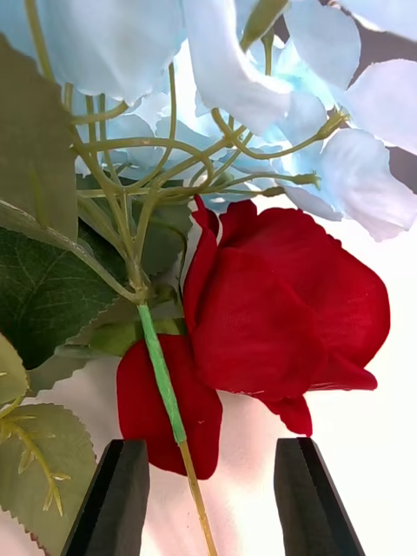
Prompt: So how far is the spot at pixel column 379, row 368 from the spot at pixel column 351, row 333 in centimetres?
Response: Approximately 8.7 cm.

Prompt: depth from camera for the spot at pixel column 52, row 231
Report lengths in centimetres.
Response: Approximately 9.1 cm.

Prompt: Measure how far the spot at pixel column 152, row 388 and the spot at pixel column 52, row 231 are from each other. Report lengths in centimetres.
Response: Approximately 5.6 cm.

